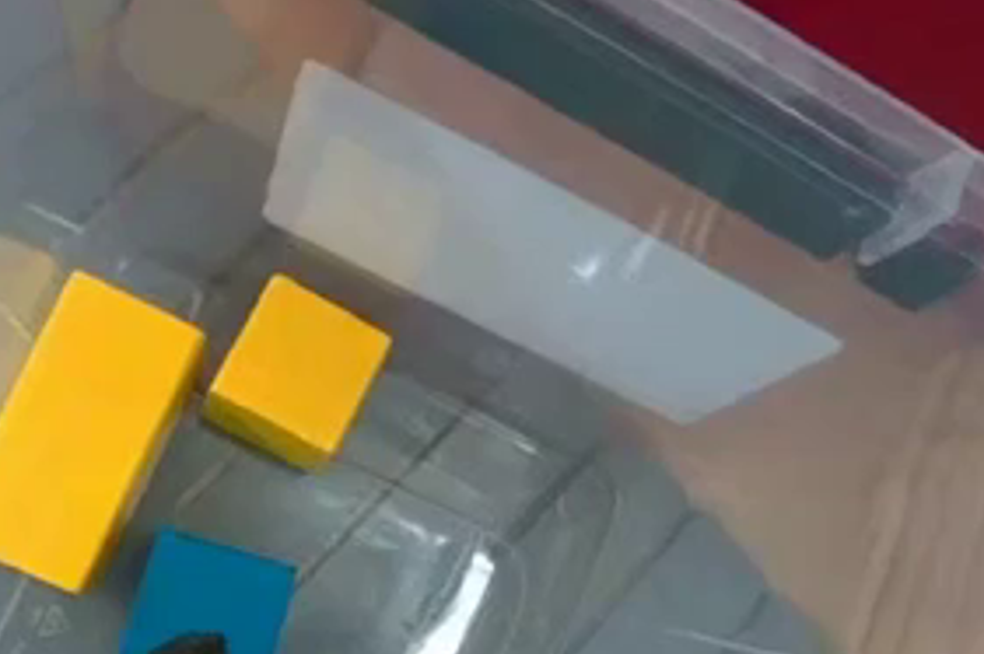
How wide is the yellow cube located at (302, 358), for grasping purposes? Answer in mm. 30
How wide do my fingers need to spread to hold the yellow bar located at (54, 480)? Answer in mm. 33
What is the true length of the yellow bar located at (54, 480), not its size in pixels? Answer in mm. 61
